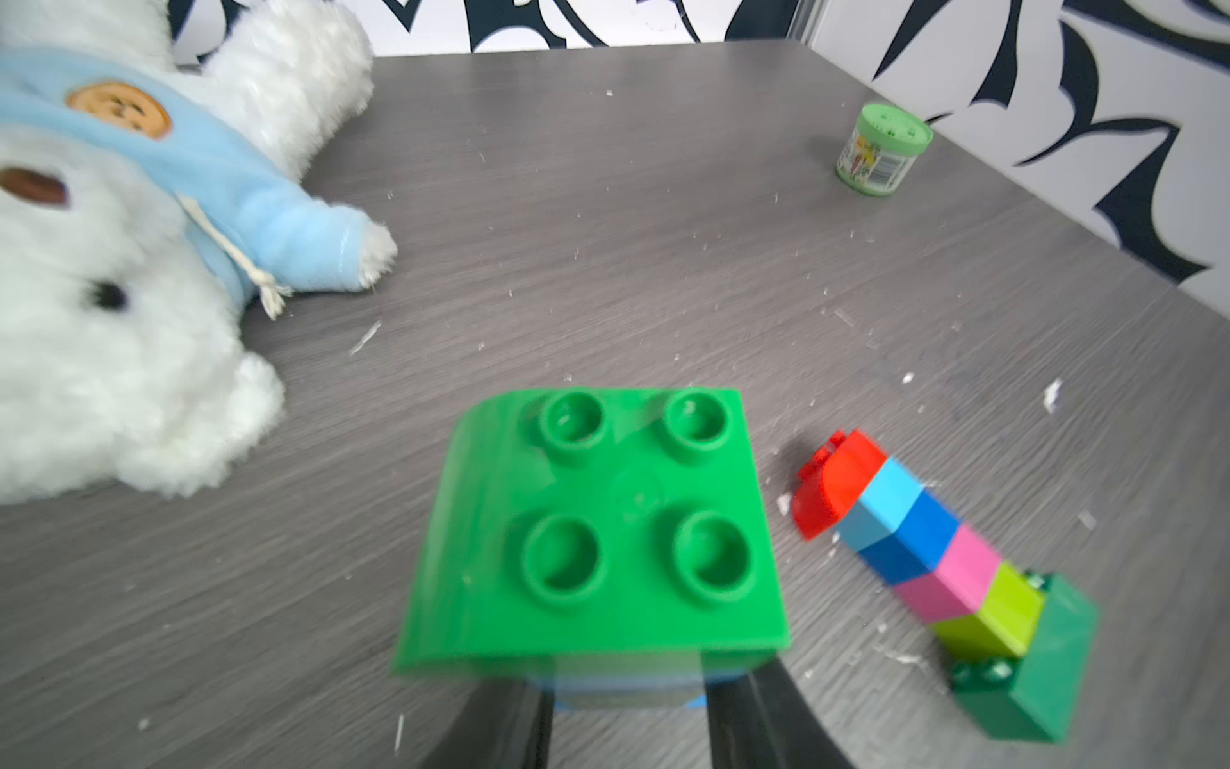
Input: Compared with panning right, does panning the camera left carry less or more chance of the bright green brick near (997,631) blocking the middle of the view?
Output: less
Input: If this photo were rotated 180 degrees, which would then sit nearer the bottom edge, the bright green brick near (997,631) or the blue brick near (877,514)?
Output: the blue brick
